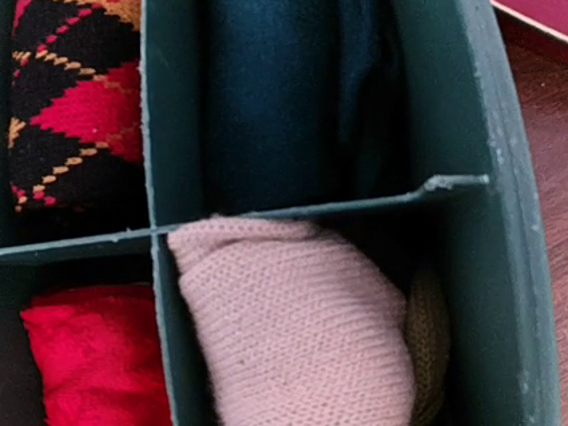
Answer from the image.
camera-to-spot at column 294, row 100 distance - 101 mm
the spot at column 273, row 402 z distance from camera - 71 mm
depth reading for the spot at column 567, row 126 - 139 mm
